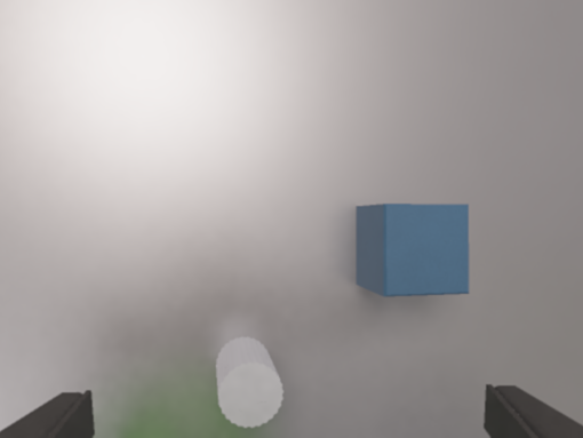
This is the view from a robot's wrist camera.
Find the depth of the surface at (164,295). Report lengths in inches.
6.3 inches
Find the depth of the cap @ (247,383). Report lengths in inches.
5.3 inches
Find the depth of the block @ (413,248). Report lengths in inches.
5.7 inches
Find the depth of the surface at (157,318). Report lengths in inches.
6.3 inches
Find the depth of the surface at (488,133). Report lengths in inches.
7.1 inches
Find the depth of the surface at (93,152). Report lengths in inches.
6.1 inches
Of the surface at (408,341) and the surface at (376,277), which sits deeper in the scene?
the surface at (408,341)
